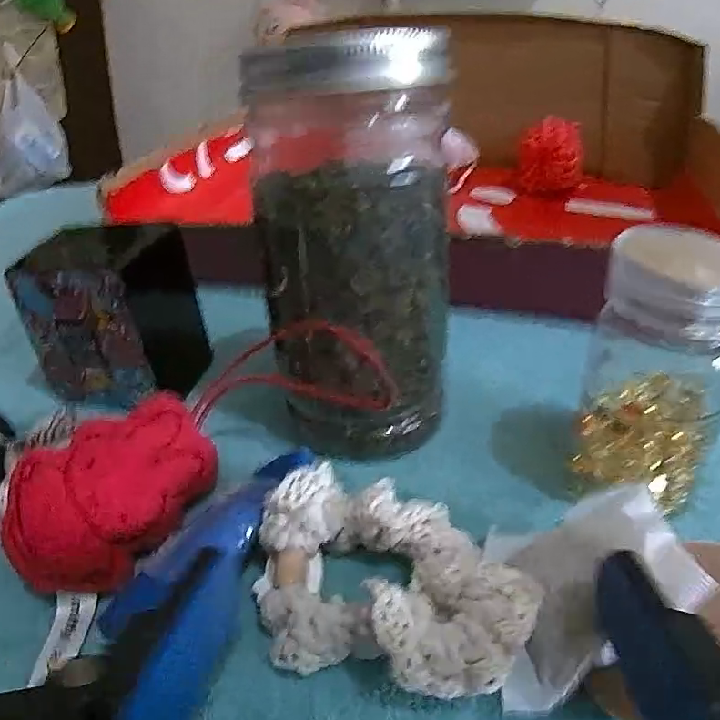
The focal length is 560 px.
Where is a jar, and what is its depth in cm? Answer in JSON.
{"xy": [343, 113], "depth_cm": 11.7}
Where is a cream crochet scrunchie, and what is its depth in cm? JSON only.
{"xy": [454, 631], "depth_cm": 10.7}
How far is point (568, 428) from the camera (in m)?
0.192
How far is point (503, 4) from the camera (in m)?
1.027
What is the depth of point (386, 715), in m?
0.115
